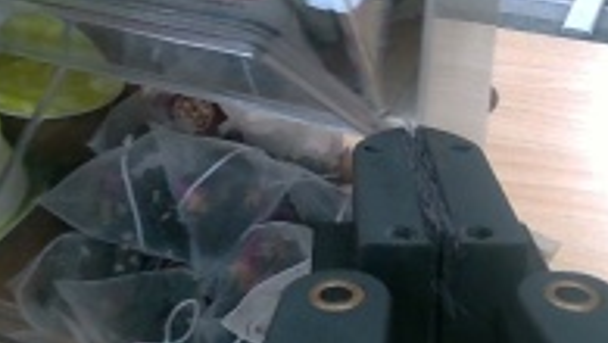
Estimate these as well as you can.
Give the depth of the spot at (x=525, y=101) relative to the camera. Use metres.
0.39 metres
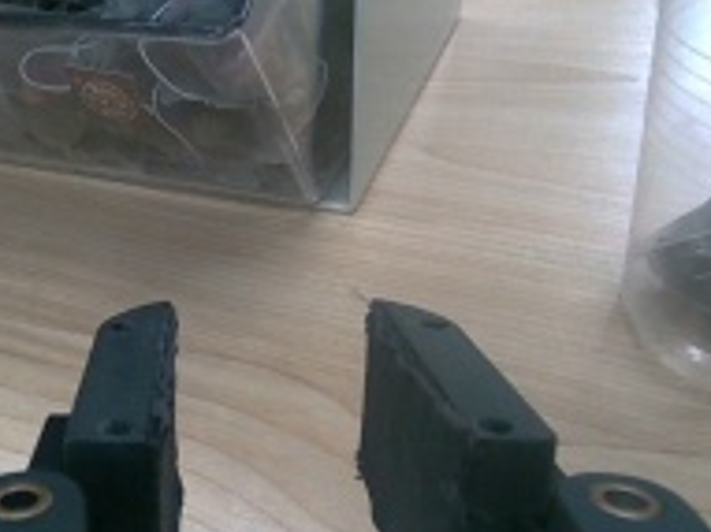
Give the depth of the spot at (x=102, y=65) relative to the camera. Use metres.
0.19 metres
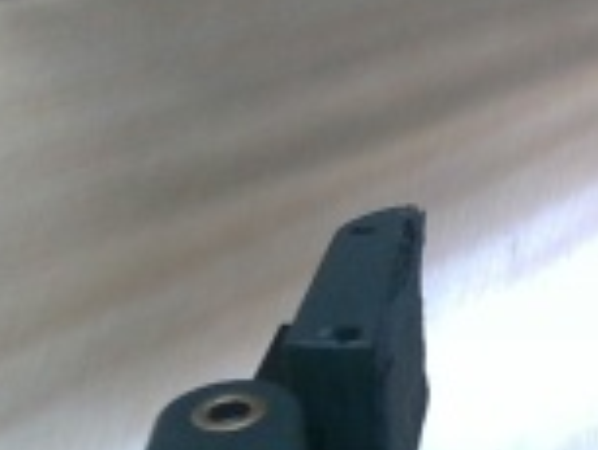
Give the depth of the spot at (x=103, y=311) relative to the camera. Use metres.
0.15 metres
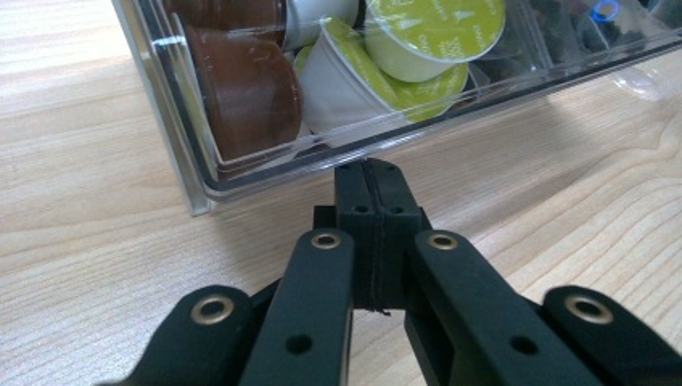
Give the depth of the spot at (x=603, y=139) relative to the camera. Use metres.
0.24 metres
